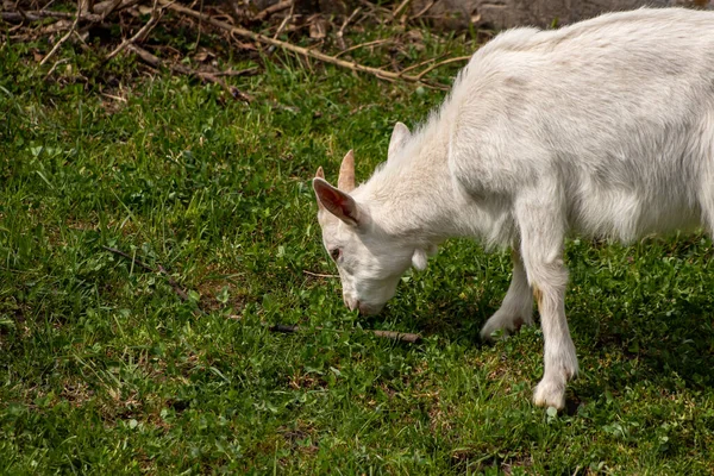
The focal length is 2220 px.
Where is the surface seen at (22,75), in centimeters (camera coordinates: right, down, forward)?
(-235, -114, 1558)

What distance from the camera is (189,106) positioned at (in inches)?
618

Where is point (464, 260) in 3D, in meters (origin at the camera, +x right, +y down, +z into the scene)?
(0.64, 0.13, 13.17)

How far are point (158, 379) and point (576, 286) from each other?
2.65m

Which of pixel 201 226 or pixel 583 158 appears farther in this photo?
pixel 201 226

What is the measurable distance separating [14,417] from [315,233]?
3.67 metres

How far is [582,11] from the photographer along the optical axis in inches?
658

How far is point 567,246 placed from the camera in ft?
43.6

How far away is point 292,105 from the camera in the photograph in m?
16.0

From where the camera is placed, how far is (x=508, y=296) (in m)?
12.2

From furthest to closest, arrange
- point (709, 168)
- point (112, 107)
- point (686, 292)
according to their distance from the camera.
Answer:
point (112, 107)
point (686, 292)
point (709, 168)

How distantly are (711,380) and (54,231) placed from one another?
166 inches

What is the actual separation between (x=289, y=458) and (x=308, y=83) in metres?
6.51

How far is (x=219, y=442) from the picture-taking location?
10219mm

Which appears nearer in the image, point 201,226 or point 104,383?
point 104,383

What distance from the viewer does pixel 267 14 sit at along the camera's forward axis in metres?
17.6

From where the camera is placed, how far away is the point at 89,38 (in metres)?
16.7

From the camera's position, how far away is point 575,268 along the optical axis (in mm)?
12922

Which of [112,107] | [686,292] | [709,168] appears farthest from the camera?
[112,107]

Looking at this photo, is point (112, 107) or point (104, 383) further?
point (112, 107)

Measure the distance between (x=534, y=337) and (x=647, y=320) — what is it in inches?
26.7

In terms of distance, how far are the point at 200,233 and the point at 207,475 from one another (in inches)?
139

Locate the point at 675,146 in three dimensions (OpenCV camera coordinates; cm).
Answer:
(145, -41, 1010)
